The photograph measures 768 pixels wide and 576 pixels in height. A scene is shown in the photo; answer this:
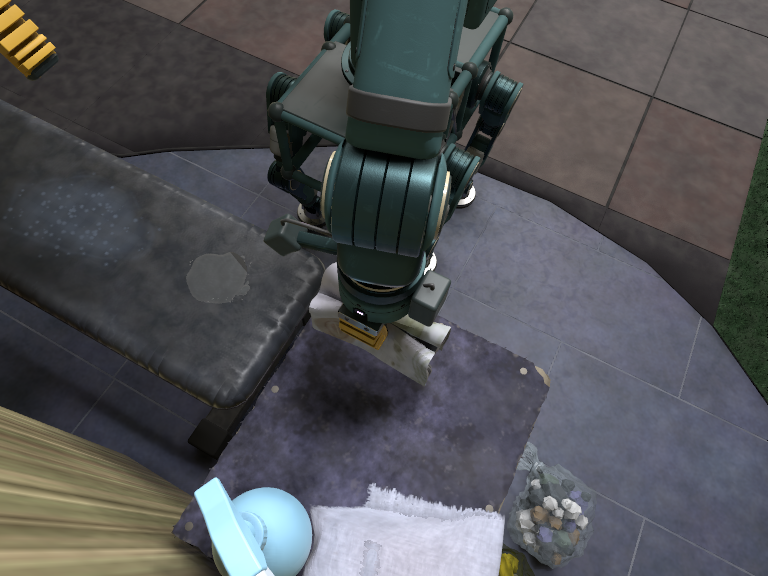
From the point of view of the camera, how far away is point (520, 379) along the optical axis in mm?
589

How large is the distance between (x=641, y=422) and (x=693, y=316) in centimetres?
33.7

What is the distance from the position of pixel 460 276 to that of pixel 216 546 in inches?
43.76

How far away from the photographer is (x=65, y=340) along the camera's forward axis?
49.49 inches

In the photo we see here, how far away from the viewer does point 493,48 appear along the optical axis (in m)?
1.17

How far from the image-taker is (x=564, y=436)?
1.20 meters

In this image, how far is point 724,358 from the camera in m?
1.30

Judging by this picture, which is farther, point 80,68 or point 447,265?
point 80,68

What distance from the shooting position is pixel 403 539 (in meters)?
0.50

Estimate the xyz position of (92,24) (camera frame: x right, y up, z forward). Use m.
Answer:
(-0.969, 0.876, 1.738)

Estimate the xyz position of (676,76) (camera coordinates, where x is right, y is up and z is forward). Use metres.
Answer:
(0.973, 0.703, 1.739)

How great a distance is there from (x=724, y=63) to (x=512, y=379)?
1.78 metres

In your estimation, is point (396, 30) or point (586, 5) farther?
point (586, 5)

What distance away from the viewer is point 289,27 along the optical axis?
1770mm

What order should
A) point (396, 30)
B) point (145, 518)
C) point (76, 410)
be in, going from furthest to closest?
1. point (76, 410)
2. point (145, 518)
3. point (396, 30)

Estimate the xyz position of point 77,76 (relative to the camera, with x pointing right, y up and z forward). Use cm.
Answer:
(-95.6, 66.0, 163.2)

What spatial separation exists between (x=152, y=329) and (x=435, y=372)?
0.48 m

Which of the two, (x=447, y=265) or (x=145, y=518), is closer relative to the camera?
(x=145, y=518)

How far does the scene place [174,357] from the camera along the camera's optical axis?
79.5 cm

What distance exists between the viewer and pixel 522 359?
1.967 ft

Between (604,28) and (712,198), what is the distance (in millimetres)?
743

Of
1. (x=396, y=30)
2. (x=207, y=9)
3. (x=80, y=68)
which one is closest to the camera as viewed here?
(x=396, y=30)

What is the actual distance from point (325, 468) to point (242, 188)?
1099 mm
